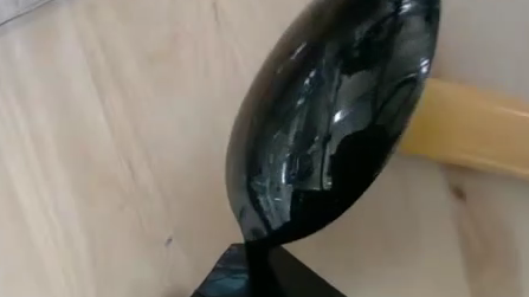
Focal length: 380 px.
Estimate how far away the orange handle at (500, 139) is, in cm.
9.5
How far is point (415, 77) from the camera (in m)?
0.082
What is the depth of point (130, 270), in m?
0.140
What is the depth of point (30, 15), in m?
0.130
